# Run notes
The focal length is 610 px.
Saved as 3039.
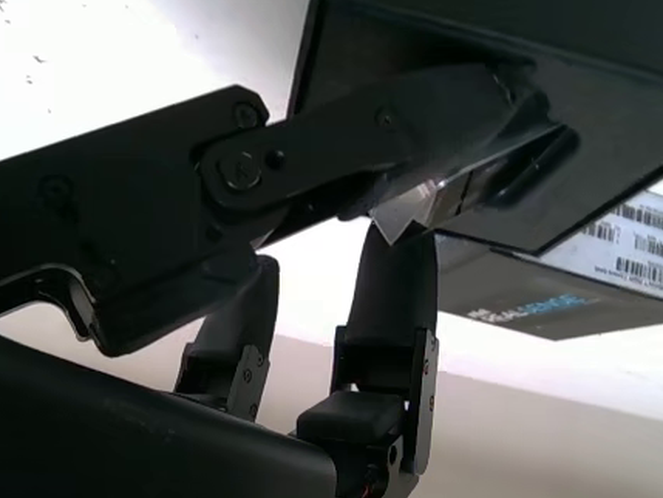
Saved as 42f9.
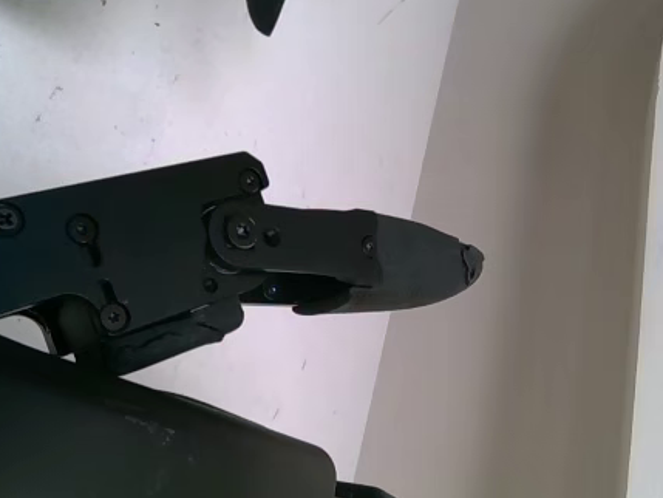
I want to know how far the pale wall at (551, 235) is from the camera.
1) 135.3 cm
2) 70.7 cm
2)

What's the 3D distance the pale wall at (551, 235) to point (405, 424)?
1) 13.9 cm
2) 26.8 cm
2)

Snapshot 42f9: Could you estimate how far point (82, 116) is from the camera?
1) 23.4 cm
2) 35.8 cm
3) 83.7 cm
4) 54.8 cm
1)

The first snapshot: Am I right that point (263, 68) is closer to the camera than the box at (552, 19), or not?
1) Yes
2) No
2)

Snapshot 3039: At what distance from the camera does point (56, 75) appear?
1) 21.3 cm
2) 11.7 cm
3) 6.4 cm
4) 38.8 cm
1)

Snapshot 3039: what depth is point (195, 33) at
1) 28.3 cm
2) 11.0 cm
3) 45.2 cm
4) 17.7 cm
4)

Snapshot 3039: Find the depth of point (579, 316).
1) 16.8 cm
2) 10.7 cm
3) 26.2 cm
3)

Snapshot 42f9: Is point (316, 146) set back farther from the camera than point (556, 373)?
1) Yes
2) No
2)

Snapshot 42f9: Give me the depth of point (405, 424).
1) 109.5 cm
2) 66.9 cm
2)

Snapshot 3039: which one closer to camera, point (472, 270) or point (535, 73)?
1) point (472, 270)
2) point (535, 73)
2)

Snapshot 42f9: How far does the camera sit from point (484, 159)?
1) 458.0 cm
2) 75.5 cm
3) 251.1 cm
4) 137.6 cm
2)

